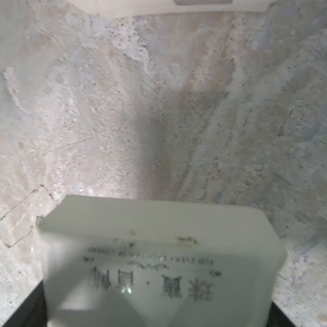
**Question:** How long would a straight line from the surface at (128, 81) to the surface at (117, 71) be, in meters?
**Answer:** 0.008 m.

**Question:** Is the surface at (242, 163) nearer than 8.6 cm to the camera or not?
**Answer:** No.

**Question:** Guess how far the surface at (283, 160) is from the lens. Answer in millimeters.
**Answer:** 117 mm.

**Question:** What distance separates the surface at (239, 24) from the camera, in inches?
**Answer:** 4.3 in.

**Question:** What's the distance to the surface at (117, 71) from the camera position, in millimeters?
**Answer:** 124 mm.

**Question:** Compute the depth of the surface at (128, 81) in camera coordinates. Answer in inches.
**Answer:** 4.9 in.

